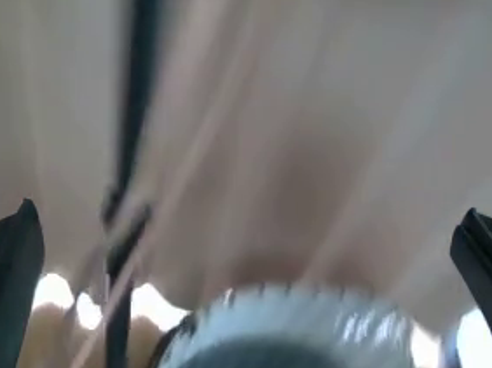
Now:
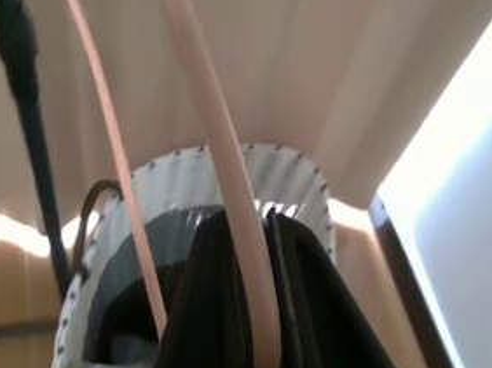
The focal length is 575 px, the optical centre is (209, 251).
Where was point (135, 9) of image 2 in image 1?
[250, 117]
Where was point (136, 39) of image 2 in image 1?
[243, 143]
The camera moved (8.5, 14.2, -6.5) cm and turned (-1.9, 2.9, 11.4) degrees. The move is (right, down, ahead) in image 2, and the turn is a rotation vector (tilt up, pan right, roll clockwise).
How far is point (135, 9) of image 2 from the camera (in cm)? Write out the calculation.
Match in image 1: (250, 117)
Lens distortion: small
Without the rotation = (250, 117) rotated by (1.9, -2.9, -11.4) degrees = (192, 94)
Shift in y = 94 - 9 = 85 px
Pixels from centre = 94 - 251 = -157 px
Depth = (focal length · move down - pixels from centre · move ahead) / shift = (575 · 14.2 - (-157) · (-6.5)) / 85 = (8165 - 1020.5) / 85 = 7144.5 / 85 = 84.1 cm
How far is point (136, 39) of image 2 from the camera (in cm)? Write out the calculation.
Match in image 1: (243, 143)
Lens distortion: small
Without the rotation = (243, 143) rotated by (1.9, -2.9, -11.4) degrees = (190, 122)
Shift in y = 122 - 39 = 83 px
Pixels from centre = 122 - 251 = -129 px
Depth = (focal length · move down - pixels from centre · move ahead) / shift = (575 · 14.2 - (-129) · (-6.5)) / 83 = (8165 - 838.5) / 83 = 7326.5 / 83 = 88.3 cm
